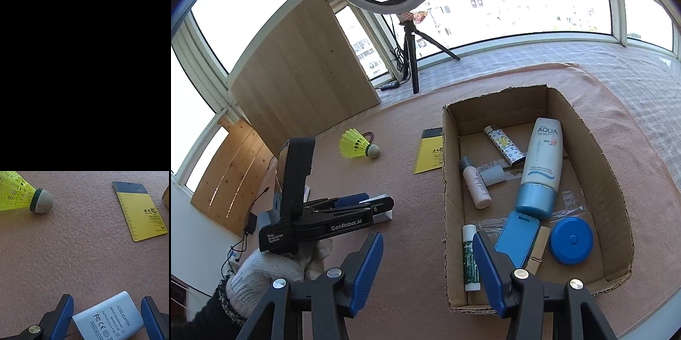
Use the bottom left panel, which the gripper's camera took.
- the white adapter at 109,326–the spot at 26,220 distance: 14cm
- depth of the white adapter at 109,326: 11cm
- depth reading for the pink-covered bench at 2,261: 15cm
